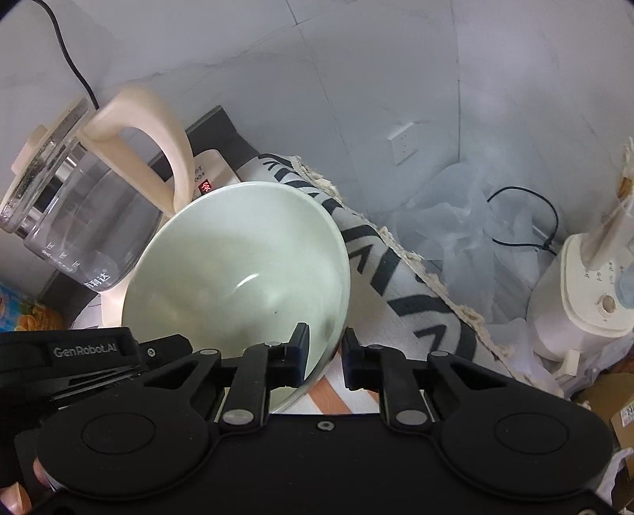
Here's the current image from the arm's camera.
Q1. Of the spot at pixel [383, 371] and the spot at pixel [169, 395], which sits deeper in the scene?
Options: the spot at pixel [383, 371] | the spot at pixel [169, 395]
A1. the spot at pixel [383, 371]

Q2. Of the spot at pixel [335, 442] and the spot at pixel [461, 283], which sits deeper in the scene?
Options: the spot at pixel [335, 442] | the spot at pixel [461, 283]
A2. the spot at pixel [461, 283]

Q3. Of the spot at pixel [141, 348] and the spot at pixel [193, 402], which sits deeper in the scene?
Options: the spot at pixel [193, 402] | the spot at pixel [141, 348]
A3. the spot at pixel [141, 348]

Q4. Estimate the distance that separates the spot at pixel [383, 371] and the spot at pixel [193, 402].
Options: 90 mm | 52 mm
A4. 52 mm

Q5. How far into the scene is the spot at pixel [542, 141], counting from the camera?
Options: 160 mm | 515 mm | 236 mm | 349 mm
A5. 515 mm

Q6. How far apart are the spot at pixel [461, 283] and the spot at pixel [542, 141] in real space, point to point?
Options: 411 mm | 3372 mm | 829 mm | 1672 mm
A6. 411 mm

